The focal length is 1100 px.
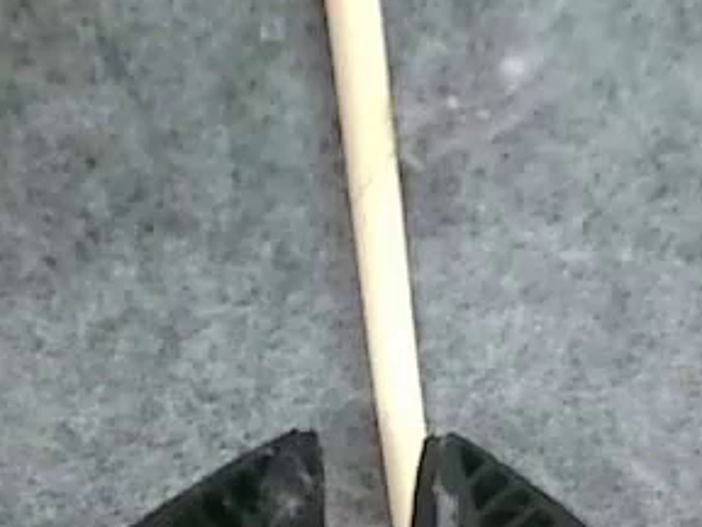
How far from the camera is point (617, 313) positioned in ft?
0.438

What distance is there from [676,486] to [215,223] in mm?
68

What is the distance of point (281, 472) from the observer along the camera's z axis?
0.388 ft

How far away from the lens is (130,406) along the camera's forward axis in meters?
0.138

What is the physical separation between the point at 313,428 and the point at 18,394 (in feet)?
0.120

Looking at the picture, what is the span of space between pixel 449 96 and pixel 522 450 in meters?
0.047

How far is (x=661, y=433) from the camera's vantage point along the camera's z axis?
0.139 m

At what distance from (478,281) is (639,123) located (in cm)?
2.7

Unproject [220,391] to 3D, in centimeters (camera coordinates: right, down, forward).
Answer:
(-1.6, 1.6, 13.8)

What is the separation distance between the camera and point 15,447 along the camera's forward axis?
0.140 metres

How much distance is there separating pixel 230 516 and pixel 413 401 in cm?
3.2

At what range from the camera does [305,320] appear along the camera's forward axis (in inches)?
5.29

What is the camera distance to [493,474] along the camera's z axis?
12.0 cm

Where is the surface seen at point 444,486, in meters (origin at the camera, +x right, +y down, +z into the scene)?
(0.010, 0.024, 0.118)

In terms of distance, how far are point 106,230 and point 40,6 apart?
2.6cm

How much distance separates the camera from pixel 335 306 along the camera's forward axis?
134mm

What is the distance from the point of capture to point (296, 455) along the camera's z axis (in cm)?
12.2

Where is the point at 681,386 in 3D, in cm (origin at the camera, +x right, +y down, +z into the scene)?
(4.2, 1.6, 13.7)
